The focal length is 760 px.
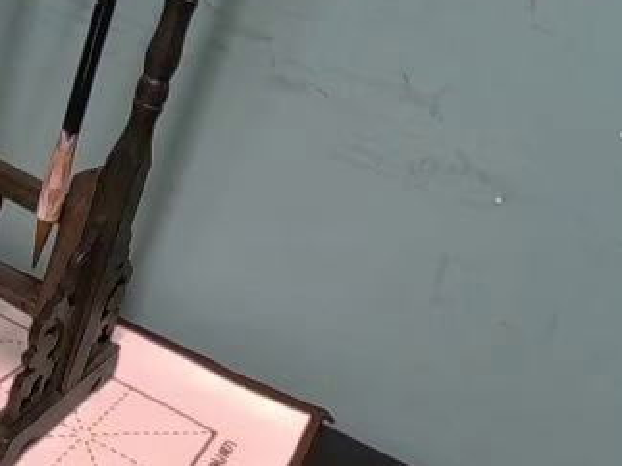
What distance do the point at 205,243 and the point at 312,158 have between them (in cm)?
7.9

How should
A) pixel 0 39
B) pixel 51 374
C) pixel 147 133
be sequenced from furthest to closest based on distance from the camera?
pixel 0 39 > pixel 51 374 > pixel 147 133

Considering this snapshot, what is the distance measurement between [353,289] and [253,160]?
0.291ft

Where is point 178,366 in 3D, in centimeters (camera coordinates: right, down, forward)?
(-7.5, 7.6, 42.1)

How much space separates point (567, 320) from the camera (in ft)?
1.311

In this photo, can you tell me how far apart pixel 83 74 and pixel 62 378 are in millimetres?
131

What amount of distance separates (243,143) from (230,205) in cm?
3.5

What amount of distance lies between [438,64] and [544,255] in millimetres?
109

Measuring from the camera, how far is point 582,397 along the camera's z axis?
0.408m

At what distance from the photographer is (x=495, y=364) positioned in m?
0.413

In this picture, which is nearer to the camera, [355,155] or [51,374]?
[51,374]

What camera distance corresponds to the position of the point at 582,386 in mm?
406

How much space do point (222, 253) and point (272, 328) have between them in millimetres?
52

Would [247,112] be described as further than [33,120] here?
No

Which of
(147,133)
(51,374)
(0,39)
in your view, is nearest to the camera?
(147,133)

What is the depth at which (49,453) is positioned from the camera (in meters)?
0.323

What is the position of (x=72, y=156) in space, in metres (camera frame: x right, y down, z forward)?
(-0.094, -0.030, 0.293)

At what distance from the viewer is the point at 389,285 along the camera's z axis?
1.355 feet

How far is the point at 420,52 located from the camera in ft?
1.245

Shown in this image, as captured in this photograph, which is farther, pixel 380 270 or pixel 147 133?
pixel 380 270

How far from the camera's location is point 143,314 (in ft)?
1.471

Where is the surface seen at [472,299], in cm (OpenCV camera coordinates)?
(8.4, 3.5, 40.6)

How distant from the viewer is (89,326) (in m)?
0.321
